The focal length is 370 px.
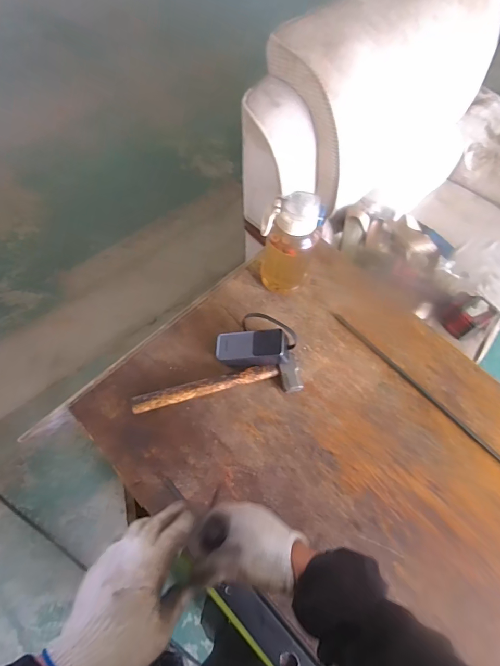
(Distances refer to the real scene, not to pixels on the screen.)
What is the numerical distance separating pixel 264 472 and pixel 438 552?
317 mm

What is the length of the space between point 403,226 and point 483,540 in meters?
0.857

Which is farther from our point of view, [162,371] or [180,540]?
[162,371]

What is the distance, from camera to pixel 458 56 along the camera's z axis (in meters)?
1.249

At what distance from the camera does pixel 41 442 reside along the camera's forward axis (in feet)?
4.497

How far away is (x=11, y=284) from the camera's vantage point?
171.2 cm

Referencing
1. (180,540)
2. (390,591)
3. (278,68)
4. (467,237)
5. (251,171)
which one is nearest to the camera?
(180,540)

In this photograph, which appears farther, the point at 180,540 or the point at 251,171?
the point at 251,171

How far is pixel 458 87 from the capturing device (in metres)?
1.324

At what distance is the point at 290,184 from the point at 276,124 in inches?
6.04

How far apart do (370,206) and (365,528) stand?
939 mm

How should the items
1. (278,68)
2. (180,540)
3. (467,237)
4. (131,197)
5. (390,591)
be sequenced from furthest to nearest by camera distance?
1. (131,197)
2. (467,237)
3. (278,68)
4. (390,591)
5. (180,540)

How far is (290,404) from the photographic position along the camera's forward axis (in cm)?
71.6

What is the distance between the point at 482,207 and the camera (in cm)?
147.2

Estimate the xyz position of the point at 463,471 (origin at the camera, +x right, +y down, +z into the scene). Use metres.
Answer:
(0.383, 0.249, 0.672)

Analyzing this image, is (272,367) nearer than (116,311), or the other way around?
(272,367)

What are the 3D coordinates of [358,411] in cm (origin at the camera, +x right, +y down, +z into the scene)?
(20.8, 15.1, 71.6)

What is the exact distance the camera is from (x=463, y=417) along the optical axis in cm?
72.3

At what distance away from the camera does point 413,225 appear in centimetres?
123.3

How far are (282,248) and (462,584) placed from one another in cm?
63.5

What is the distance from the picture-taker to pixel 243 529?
44.7cm

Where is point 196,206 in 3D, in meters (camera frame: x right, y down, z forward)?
(-0.273, -0.639, 1.895)

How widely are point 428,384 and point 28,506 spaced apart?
1.385 metres
